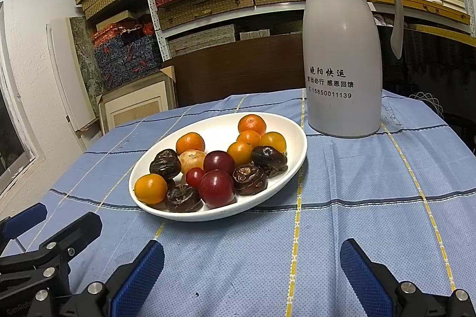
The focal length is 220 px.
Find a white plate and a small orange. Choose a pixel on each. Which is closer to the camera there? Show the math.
White plate: pixel (218, 131), depth ≈ 39.4 cm
Small orange: pixel (250, 122), depth ≈ 34.0 cm
Depths: 34.0 < 39.4
Closer: small orange
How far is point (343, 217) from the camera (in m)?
0.21
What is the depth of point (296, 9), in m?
0.83
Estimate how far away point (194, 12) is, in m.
0.88
